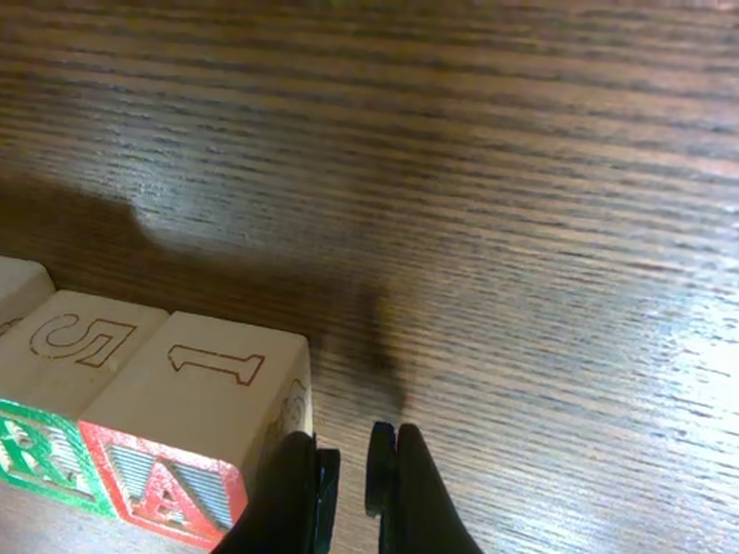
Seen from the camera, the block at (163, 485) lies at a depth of 8 cm.
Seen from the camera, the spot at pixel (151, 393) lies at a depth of 8 cm.
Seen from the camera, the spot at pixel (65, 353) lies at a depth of 9 cm.
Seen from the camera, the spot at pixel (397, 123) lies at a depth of 7 cm.
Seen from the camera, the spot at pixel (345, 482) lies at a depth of 12 cm.
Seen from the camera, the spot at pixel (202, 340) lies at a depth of 9 cm.
